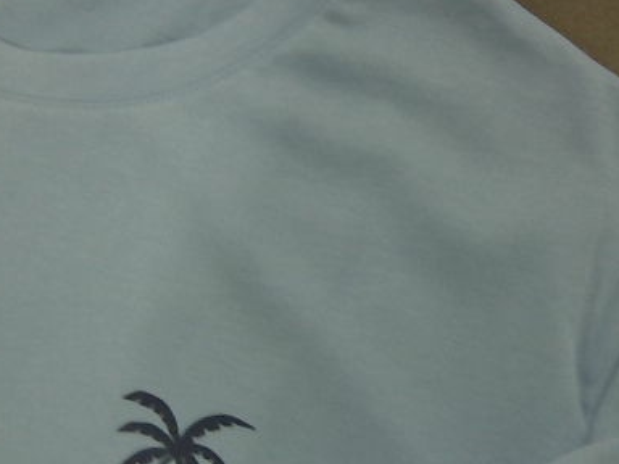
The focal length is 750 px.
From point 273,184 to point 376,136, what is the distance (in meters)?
0.04

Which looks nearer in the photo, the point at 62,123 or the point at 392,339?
the point at 392,339

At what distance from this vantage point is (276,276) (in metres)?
0.23

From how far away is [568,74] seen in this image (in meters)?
0.23

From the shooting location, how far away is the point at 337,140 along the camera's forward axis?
0.780 ft

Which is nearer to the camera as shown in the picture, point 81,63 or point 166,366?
point 166,366

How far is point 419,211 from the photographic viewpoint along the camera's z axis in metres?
0.23

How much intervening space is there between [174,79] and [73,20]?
0.04m

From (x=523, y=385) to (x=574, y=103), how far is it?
0.09 m

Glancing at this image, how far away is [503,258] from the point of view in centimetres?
22.3

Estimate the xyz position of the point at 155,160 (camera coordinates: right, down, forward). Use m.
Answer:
(-0.050, -0.023, 0.242)

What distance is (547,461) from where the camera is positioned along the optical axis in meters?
0.21

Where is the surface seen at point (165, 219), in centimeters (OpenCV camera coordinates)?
(-4.6, -0.4, 23.6)

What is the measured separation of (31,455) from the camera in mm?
220

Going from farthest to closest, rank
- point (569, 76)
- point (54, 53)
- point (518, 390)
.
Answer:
point (54, 53) > point (569, 76) > point (518, 390)

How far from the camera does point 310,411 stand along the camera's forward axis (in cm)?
21.7

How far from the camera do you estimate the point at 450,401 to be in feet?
0.70

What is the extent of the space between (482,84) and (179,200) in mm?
103

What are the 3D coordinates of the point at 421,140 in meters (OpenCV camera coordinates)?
(0.035, -0.028, 0.235)

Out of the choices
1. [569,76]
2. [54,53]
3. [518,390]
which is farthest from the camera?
[54,53]

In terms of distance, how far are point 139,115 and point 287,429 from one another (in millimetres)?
112

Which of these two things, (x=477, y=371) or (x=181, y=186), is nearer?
(x=477, y=371)

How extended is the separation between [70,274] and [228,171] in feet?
0.19
